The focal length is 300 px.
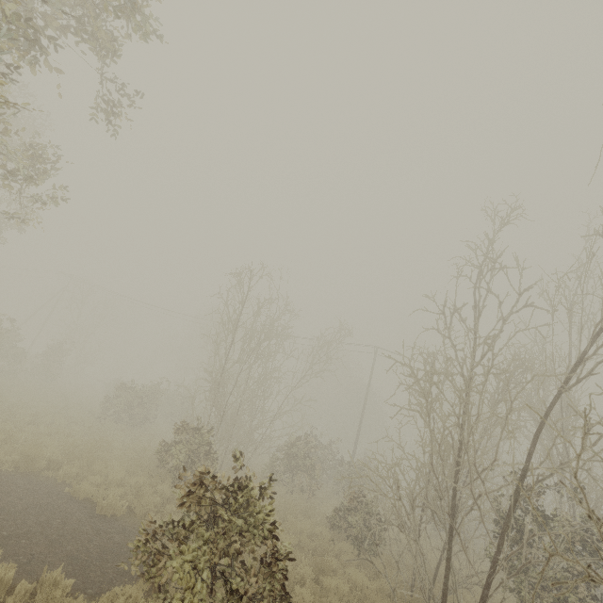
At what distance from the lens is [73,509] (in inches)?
320

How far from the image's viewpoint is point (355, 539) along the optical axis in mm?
11742

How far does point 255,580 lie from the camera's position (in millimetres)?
4859

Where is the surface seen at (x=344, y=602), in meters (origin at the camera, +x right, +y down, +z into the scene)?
(1.06, 7.43, 7.45)

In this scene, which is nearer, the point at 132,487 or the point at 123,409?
the point at 132,487

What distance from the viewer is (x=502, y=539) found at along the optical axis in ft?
20.2

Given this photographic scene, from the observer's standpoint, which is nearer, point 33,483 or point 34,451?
point 33,483

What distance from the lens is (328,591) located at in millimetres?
7727

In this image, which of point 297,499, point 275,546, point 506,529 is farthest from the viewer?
point 297,499

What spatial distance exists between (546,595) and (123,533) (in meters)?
10.9

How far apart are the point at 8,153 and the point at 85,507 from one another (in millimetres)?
9115

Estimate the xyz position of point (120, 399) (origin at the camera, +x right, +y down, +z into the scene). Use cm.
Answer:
(-1132, 614, 1881)

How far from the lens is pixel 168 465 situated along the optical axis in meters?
14.3

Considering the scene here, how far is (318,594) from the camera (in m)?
7.16

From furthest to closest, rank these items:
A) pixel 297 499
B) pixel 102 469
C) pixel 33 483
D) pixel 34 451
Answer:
1. pixel 297 499
2. pixel 102 469
3. pixel 34 451
4. pixel 33 483

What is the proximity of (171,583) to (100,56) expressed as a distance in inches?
471

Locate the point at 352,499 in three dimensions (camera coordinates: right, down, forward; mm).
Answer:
(1955, 7549, 11477)

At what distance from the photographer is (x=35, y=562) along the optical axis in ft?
18.9

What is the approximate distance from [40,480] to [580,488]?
41.8 ft

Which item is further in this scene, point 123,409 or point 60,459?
point 123,409

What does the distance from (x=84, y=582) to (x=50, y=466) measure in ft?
21.3

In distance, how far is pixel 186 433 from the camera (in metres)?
12.0
